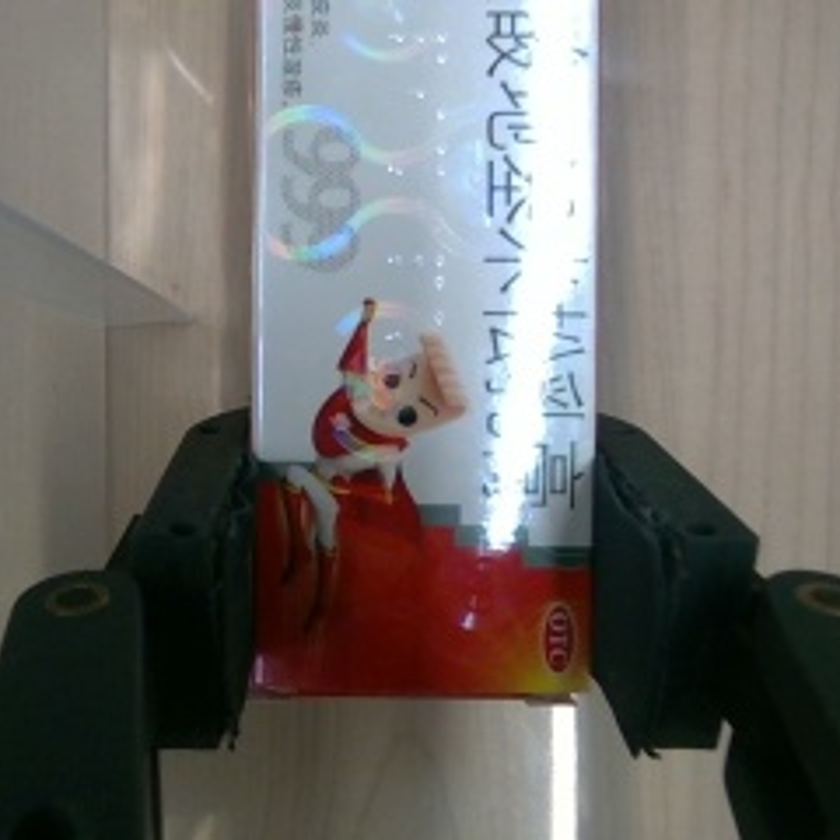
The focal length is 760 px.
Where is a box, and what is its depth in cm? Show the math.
Pixel: (425, 96)
Edge pixels: (258, 346), (594, 349)
Span in pixels = √((594 − 258)² + (349 − 346)²) = 336 px
Real span ≈ 3.9 cm
Distance = focal length × real span ÷ span in pixels = 760 × 3.9 ÷ 336 = 8.8 cm
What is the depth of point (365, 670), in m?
0.09
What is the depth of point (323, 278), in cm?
8.9
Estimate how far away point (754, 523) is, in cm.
13.3
